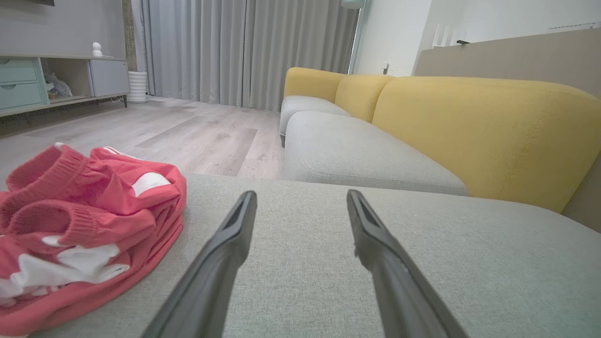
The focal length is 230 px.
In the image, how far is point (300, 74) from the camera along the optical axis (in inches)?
106.57

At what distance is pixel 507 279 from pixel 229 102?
3.77m

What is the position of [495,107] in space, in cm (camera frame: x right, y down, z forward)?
(62.5, -23.0, 71.6)

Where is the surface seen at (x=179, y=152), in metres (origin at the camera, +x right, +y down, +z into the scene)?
(-0.803, -0.176, 1.515)

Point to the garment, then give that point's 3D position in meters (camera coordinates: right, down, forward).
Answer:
(80, 230), at (-0.147, 0.034, 0.147)

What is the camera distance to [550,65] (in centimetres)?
82.3

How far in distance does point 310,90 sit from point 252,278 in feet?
9.12

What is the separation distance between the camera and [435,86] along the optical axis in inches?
41.23

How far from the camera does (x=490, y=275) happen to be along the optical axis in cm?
27.1

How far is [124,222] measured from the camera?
0.17 meters

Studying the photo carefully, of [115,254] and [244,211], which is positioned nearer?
[244,211]

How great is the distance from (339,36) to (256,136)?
2289mm

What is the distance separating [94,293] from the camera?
0.17 metres

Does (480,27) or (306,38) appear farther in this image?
(306,38)

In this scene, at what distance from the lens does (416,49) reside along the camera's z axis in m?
1.73

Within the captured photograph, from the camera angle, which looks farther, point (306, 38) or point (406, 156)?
point (306, 38)

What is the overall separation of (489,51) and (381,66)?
130.1 cm

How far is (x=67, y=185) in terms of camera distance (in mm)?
164
